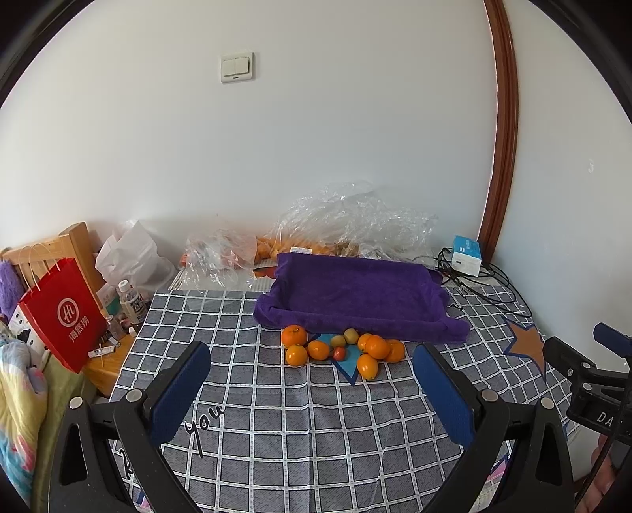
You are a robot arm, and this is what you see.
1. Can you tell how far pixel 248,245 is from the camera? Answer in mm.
580
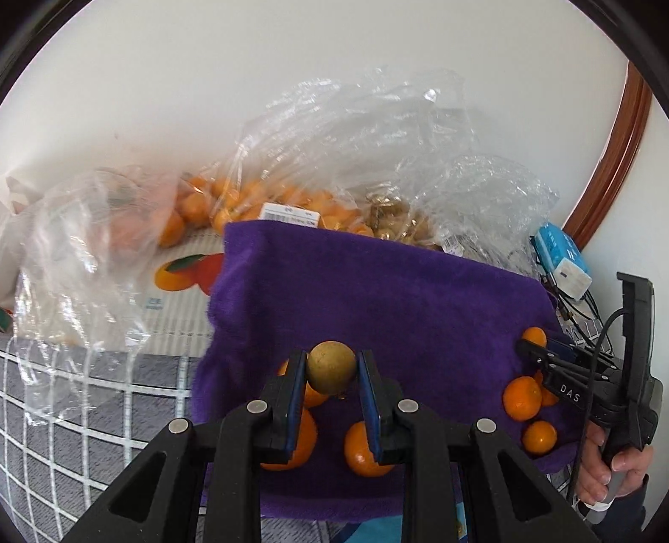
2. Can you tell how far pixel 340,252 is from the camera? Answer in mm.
225
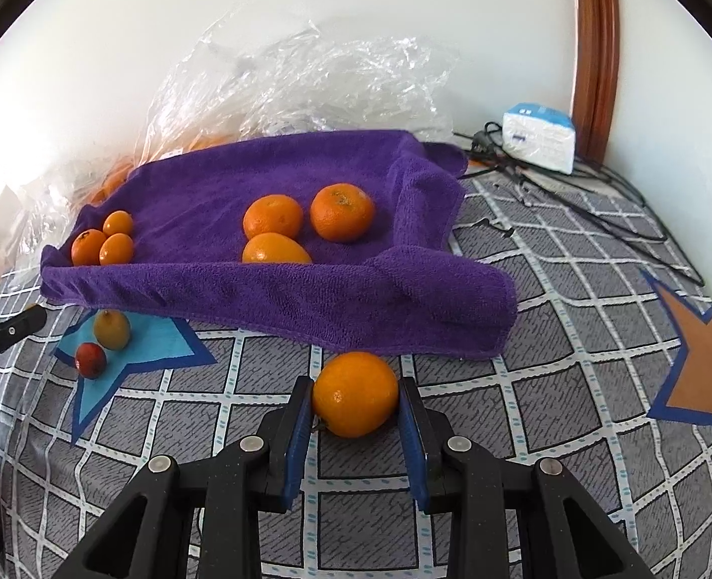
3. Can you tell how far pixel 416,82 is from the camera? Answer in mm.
308
